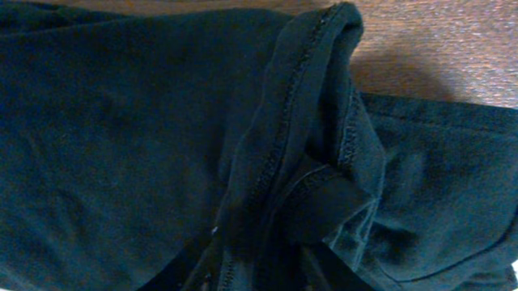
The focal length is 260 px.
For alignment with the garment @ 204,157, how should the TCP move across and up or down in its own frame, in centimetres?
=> It's 2.0 centimetres to the left and 2.6 centimetres up.
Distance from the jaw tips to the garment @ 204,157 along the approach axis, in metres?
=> The garment @ 204,157: 0.016 metres.
